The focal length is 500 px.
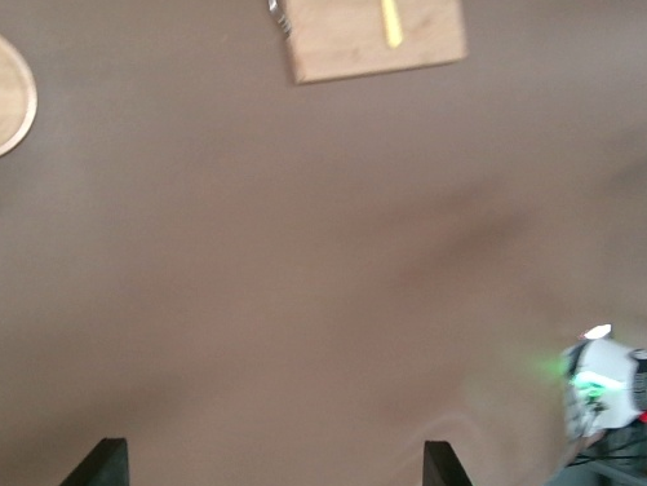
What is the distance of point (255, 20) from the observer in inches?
25.61

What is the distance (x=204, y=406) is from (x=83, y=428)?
14.5cm

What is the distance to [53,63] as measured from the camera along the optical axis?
525 mm

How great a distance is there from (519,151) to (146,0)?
0.705m

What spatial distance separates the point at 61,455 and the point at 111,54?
45.1cm

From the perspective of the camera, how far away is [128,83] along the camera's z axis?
568 mm

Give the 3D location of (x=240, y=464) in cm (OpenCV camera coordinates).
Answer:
(-11.3, 30.1, 66.6)

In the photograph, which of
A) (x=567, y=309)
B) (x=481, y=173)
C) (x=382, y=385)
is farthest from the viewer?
(x=567, y=309)

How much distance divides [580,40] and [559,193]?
319 millimetres

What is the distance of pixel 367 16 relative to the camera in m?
0.727

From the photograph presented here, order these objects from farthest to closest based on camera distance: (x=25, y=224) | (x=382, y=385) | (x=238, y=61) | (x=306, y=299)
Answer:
(x=382, y=385) > (x=306, y=299) > (x=238, y=61) > (x=25, y=224)

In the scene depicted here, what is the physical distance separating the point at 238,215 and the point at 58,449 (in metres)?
0.342

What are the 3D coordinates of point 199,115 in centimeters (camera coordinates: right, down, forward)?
(-15.2, -15.6, 61.5)

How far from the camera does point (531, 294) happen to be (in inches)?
39.90

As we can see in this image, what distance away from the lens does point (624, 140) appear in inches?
46.61

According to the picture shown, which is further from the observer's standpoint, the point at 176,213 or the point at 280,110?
the point at 280,110

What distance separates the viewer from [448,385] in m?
0.890

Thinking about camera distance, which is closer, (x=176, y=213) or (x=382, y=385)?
(x=176, y=213)

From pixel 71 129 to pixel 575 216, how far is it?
0.981 meters

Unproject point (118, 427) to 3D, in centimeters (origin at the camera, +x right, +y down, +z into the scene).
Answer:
(-24.3, 21.7, 57.4)

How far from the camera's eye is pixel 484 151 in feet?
2.986

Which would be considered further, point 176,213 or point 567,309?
point 567,309

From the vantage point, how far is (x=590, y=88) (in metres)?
1.091
